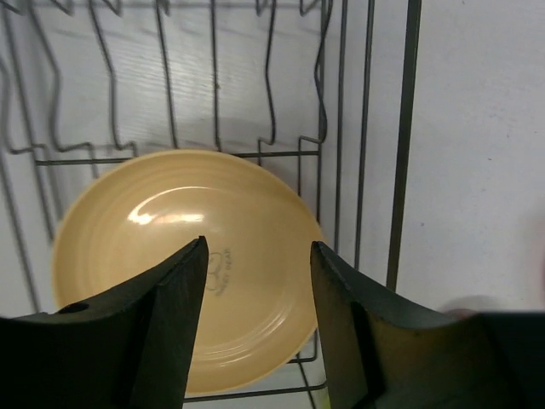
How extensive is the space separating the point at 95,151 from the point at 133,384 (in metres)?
0.229

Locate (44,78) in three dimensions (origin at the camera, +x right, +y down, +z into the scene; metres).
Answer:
(-0.165, -0.093, 0.241)

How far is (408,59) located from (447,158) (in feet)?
0.305

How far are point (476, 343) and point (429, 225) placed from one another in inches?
11.84

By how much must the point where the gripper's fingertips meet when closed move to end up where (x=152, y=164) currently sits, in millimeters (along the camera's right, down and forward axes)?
(-74, -46, 74)

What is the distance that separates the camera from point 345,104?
0.270 metres

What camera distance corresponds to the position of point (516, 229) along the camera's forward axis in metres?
0.320

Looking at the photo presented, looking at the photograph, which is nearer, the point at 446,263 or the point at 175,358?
the point at 175,358

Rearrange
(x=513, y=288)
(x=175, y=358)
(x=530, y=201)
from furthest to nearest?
(x=513, y=288) > (x=530, y=201) > (x=175, y=358)

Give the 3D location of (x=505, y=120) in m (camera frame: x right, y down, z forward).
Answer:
(0.205, -0.075, 0.288)

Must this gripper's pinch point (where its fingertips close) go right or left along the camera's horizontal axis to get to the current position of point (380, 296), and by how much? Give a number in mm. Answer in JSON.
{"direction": "right", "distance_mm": 34}

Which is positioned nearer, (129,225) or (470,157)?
(129,225)

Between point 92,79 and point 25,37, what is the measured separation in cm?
4.9

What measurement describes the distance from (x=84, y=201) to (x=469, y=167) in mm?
313

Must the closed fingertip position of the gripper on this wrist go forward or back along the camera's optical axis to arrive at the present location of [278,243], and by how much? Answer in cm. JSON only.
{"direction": "forward", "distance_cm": 11.0}

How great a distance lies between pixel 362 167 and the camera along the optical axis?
11.22 inches

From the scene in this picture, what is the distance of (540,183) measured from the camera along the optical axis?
1.015 feet

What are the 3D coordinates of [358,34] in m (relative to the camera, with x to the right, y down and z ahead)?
(0.068, -0.133, 0.256)

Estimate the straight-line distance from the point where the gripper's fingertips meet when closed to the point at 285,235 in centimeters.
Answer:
11.0

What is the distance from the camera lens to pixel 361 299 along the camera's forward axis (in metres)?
0.082

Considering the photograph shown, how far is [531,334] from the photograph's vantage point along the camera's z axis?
0.032 meters

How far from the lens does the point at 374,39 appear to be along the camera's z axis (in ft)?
0.848

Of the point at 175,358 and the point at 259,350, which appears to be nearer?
the point at 175,358

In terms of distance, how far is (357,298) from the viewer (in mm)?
82

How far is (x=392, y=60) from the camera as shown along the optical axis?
0.264 m

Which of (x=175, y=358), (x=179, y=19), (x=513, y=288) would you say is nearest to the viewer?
(x=175, y=358)

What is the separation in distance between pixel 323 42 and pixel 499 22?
0.477 ft
